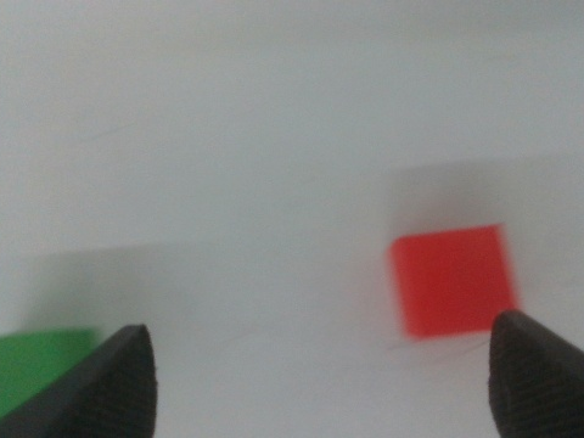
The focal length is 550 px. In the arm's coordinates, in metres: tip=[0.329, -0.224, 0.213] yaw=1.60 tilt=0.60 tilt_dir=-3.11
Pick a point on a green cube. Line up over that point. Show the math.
Green cube: pixel (22, 370)
Spot straight below the gripper: (329, 346)
Gap right in the picture ~ -0.140 m
Gap up in the picture ~ -0.004 m
Picture right, in the arm's axes = (cos(yaw), sin(yaw)) = (cos(1.60), sin(1.60)) = (-0.029, 1.000)
Picture up, in the arm's axes = (-sin(yaw), cos(yaw)) = (-1.000, -0.029)
Move = gap right * picture right + gap up * picture up = -0.140 * (-0.029, 1.000) + (-0.004) * (-1.000, -0.029) = (0.008, -0.140) m
Target = tip + move = (0.329, -0.224) + (0.008, -0.140) = (0.337, -0.364) m
Length of the move = sqrt(0.008**2 + (-0.140)**2) = 0.140 m
Already lined up (within 0.02 m)? 0.140 >= 0.02, so no
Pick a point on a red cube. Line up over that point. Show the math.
Red cube: pixel (453, 280)
Spot straight below the gripper: (329, 346)
Gap right in the picture ~ 0.057 m
Gap up in the picture ~ 0.027 m
Picture right, in the arm's axes = (cos(yaw), sin(yaw)) = (cos(1.60), sin(1.60)) = (-0.029, 1.000)
Picture up, in the arm's axes = (-sin(yaw), cos(yaw)) = (-1.000, -0.029)
Move = gap right * picture right + gap up * picture up = 0.057 * (-0.029, 1.000) + 0.027 * (-1.000, -0.029) = (-0.029, 0.056) m
Target = tip + move = (0.329, -0.224) + (-0.029, 0.056) = (0.300, -0.168) m
Length of the move = sqrt((-0.029)**2 + 0.056**2) = 0.063 m
Already lined up (within 0.02 m)? 0.063 >= 0.02, so no
